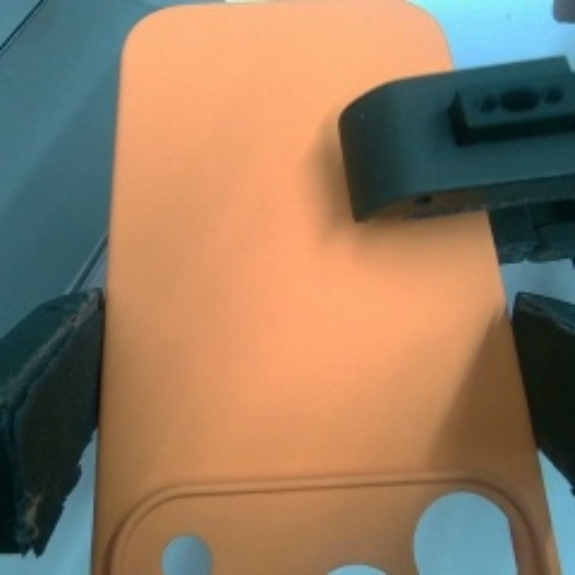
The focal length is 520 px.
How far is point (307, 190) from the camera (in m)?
0.095
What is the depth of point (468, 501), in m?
0.173
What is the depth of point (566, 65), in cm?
7.5
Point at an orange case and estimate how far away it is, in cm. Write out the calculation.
Pixel: (315, 401)
Edge pixels: (109, 287), (501, 287)
Size in the image = 501 − 109 = 392 px
True size ≈ 6.8 cm
Depth = focal length × true size ÷ size in the image = 520 × 6.8 ÷ 392 = 9.0 cm
